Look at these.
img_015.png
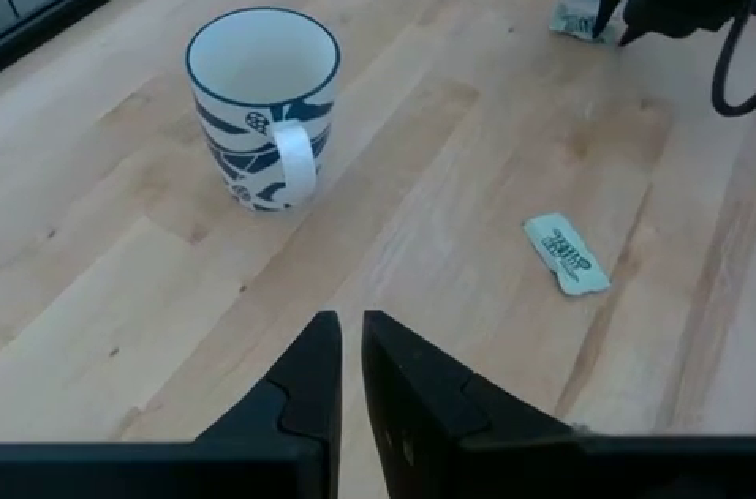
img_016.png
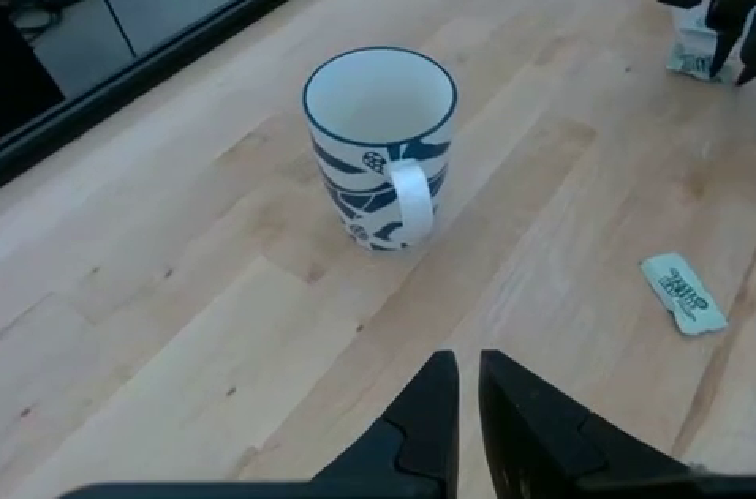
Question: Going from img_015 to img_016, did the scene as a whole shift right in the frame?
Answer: Yes.

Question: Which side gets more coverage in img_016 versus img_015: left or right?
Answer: Left.

